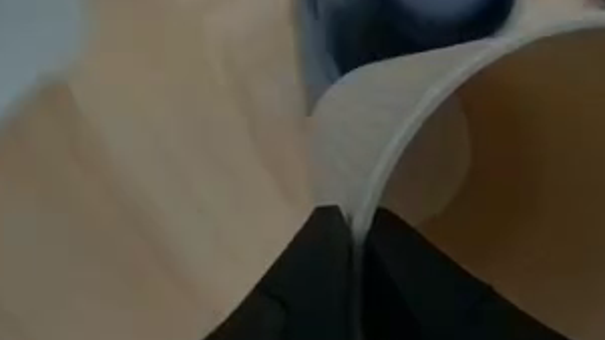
As seen in the photo, which lies farther from the camera: the surface at 555,95 or the surface at 407,236? -> The surface at 555,95
does the surface at 409,105 sit further than 5.5 cm away from the lens -> Yes
What's the range from the camera to the surface at 234,153? -> 38.4 cm
Find the real distance, not the image one, between the surface at 409,105 and the surface at 33,298. -> 29.3 cm
Which one is closer to the lens, the surface at 33,298 or the surface at 589,39, in this image? -> The surface at 589,39
Is the surface at 400,29 less than 30 cm from the camera? -> No
